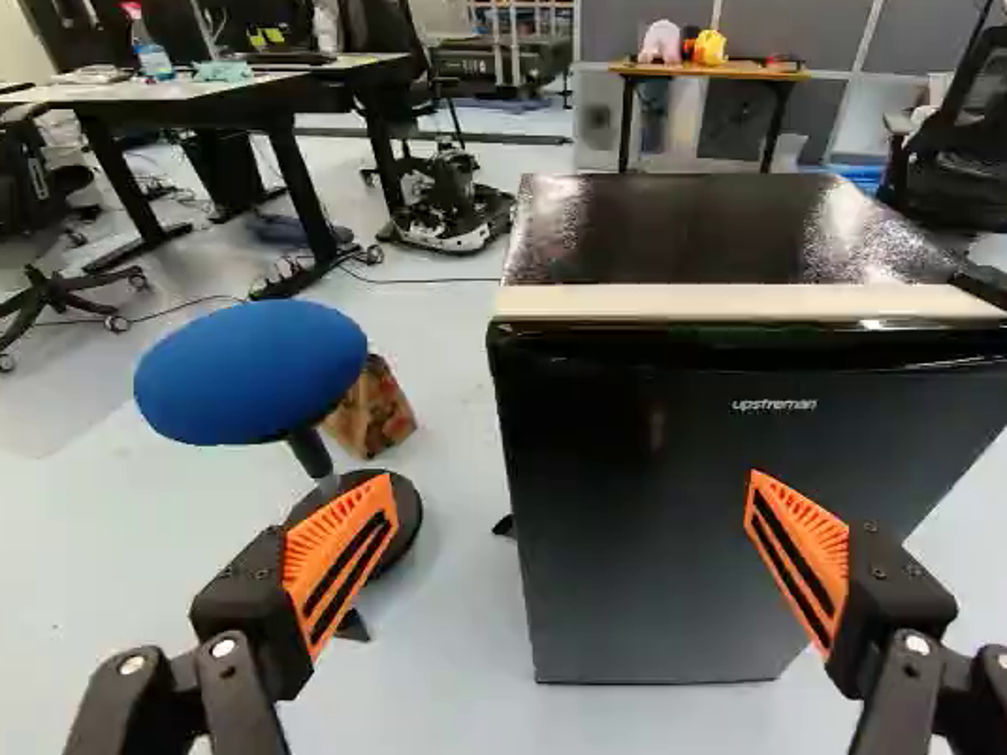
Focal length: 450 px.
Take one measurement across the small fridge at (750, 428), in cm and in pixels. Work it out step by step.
True size ≈ 44.6 cm
Edges: (501, 428), (1002, 428)
Apparent size = 1002 - 501 = 501 px
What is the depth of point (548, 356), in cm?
34.0
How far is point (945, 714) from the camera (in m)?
0.10
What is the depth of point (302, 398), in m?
0.68
